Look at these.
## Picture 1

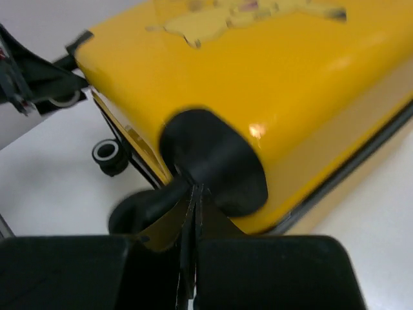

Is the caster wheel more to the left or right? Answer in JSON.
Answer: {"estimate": "left"}
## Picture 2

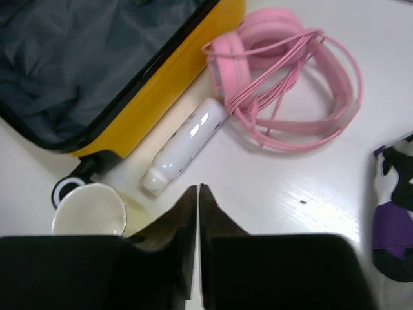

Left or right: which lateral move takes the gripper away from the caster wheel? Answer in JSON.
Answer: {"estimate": "right"}
